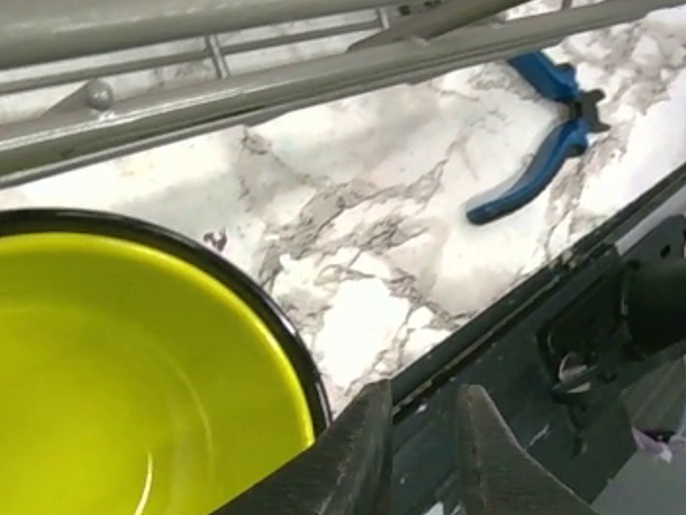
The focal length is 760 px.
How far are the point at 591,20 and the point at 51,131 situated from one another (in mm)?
157

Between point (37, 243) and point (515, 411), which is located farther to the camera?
point (515, 411)

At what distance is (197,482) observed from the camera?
0.698ft

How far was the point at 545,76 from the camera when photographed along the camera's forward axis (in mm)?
449

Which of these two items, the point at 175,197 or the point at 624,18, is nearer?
the point at 624,18

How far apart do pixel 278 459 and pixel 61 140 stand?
0.102 metres

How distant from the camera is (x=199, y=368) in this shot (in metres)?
0.202

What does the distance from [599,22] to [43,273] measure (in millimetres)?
172

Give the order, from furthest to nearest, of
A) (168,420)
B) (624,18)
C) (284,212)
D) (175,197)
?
(284,212) → (175,197) → (624,18) → (168,420)

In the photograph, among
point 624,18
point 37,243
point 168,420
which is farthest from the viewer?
point 624,18

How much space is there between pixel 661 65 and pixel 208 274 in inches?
19.58

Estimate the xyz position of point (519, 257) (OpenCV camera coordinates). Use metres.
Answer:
(0.103, 0.000, 0.433)

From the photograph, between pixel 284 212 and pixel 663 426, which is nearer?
pixel 284 212

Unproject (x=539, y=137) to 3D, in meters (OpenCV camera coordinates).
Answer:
(0.120, -0.074, 0.458)

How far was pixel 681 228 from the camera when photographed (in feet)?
1.774

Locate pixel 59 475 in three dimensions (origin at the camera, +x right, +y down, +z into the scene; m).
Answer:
(-0.071, 0.055, 0.201)

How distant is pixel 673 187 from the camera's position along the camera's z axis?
0.552m

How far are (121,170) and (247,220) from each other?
0.177 ft

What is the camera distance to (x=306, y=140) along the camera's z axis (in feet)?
1.152

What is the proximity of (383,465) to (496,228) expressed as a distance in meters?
0.305

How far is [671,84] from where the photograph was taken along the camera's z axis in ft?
1.871

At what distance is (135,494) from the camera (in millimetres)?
212

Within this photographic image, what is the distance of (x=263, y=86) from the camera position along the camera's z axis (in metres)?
0.158
